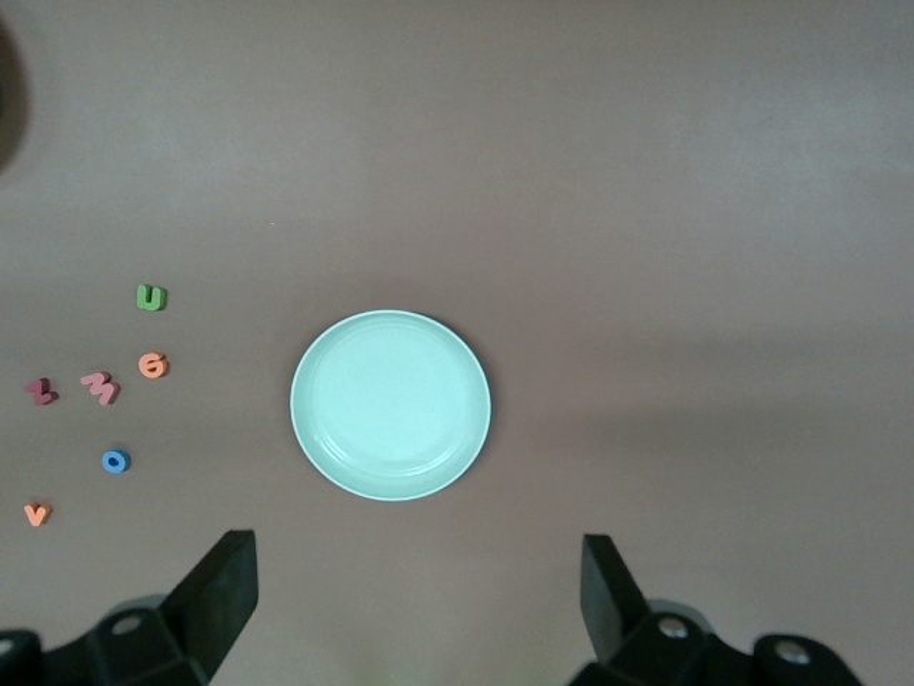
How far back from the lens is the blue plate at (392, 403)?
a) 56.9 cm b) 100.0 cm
a
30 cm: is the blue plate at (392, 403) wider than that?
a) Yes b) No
b
